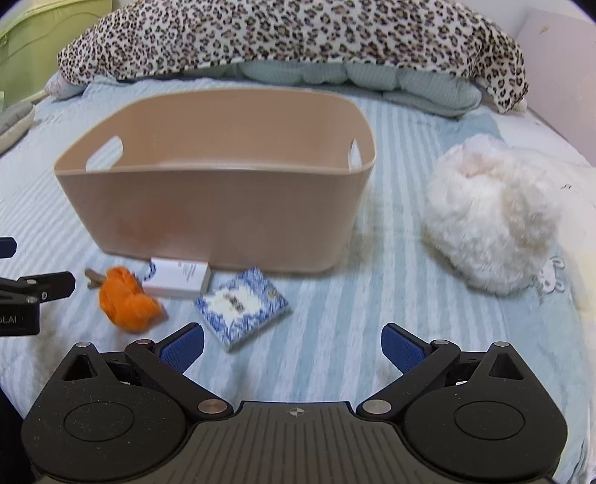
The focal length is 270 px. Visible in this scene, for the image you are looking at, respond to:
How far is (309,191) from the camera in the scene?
0.566 feet

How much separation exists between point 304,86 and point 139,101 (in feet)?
1.656

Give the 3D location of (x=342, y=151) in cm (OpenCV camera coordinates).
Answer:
(5.4, -12.8, 30.3)

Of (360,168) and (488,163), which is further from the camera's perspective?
(488,163)

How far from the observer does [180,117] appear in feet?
1.016

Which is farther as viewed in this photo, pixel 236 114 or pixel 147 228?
pixel 236 114

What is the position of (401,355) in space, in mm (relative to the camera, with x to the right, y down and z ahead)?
(47, 42, 113)

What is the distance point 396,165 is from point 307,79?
1.436 feet

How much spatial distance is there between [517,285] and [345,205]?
21.7 centimetres

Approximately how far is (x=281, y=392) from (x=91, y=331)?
17.8 cm

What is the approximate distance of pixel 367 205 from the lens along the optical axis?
320 mm

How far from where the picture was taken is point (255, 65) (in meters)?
0.596

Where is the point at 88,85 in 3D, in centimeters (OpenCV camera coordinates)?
(-69.8, -59.2, 59.5)

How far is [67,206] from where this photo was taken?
292mm

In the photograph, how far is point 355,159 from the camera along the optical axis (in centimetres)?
28.0

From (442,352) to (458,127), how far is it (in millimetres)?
692

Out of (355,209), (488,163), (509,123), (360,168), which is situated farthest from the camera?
(509,123)

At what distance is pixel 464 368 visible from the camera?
3.07 inches

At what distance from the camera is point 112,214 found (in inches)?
7.70

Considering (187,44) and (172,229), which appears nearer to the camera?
(172,229)

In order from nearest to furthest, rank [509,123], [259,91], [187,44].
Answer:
[259,91] → [509,123] → [187,44]

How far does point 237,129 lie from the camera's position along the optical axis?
1.058ft

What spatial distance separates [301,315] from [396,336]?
11.9 cm
